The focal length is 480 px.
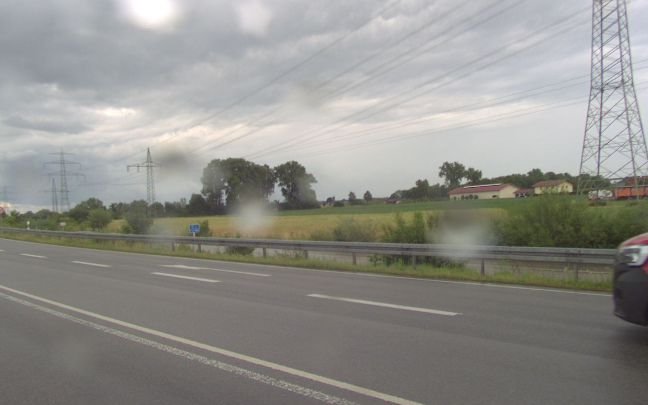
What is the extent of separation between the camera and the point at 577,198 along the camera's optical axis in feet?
94.0

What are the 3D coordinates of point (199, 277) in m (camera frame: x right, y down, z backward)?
(-3.33, 1.93, -12.43)

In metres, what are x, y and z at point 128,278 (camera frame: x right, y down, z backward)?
(-4.99, 1.90, -11.81)

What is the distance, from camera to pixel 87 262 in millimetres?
16691

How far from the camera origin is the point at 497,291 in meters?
9.84

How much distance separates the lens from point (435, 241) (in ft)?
48.9

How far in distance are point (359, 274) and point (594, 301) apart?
565 cm

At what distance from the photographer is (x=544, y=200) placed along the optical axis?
28.2 m

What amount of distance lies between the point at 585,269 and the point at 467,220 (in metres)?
29.2

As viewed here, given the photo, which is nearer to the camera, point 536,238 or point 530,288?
point 530,288

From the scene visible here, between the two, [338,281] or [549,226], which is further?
[549,226]

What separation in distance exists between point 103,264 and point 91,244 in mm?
11112

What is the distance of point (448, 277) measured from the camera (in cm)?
1183

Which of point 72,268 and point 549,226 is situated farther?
point 549,226

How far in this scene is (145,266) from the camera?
15.3 metres

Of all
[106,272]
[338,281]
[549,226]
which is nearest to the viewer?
[338,281]

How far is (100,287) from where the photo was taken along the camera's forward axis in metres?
10.3

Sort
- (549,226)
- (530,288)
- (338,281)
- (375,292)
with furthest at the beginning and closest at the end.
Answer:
1. (549,226)
2. (338,281)
3. (530,288)
4. (375,292)

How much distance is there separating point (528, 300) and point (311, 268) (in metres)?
7.18

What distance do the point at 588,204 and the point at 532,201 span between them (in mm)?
3014

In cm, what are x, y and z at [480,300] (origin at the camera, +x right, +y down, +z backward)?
(276, 170, -867)

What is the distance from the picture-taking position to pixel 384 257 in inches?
635

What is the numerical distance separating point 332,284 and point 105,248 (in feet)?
57.2
